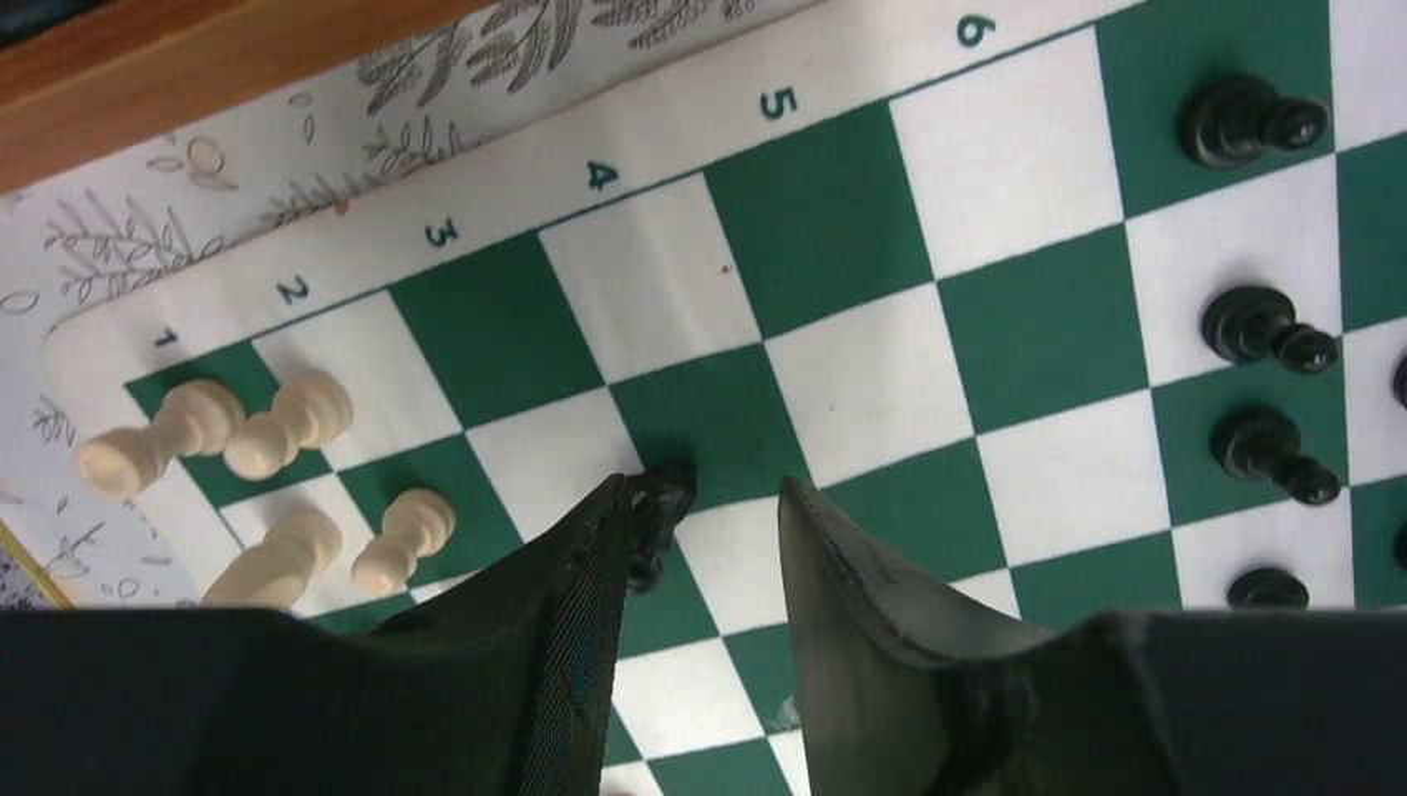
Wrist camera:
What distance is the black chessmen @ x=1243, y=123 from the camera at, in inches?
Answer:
4.8 in.
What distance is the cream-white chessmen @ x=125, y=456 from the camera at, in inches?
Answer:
5.6 in.
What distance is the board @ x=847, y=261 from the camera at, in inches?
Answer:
5.7 in.
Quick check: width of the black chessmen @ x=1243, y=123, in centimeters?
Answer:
1.5 cm.
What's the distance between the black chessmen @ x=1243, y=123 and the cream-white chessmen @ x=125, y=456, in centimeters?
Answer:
21.9 cm.
